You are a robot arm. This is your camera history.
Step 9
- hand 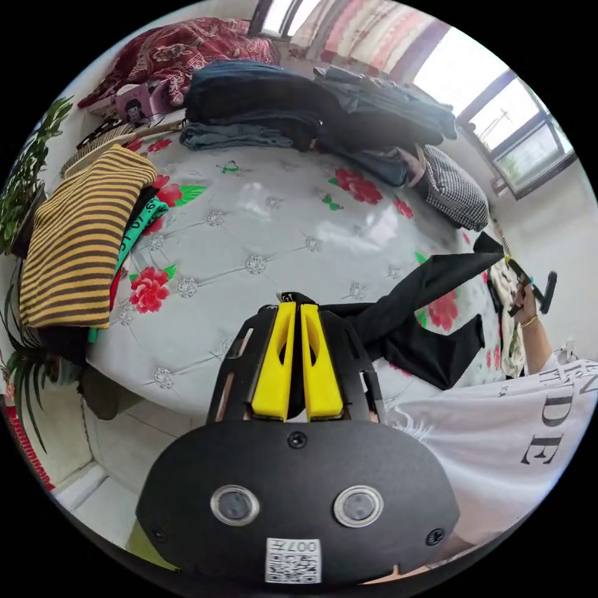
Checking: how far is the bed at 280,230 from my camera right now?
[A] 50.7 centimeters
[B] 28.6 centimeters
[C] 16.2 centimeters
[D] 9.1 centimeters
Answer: [B] 28.6 centimeters
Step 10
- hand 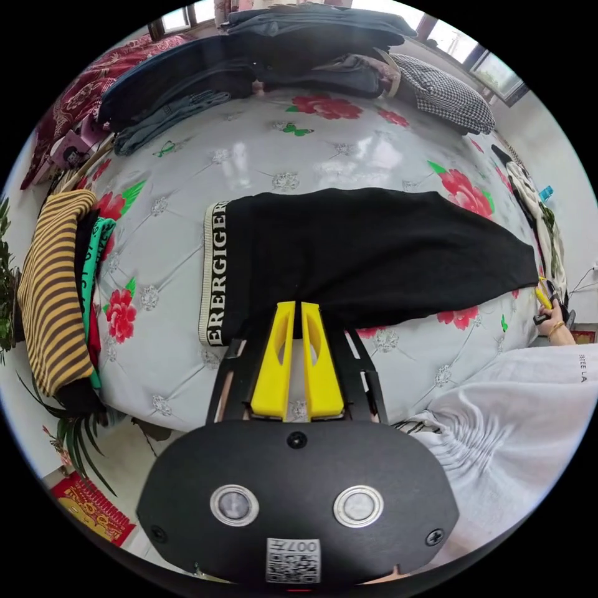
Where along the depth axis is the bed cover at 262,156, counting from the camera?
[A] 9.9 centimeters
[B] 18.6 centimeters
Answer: [B] 18.6 centimeters
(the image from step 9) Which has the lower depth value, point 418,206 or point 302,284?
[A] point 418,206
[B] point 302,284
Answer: [B] point 302,284
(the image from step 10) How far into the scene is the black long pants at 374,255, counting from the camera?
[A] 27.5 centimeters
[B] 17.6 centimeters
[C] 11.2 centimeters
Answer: [B] 17.6 centimeters
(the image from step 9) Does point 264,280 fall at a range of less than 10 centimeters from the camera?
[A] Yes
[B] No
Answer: [B] No
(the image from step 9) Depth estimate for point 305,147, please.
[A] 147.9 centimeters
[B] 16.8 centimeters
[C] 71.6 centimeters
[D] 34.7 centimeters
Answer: [D] 34.7 centimeters
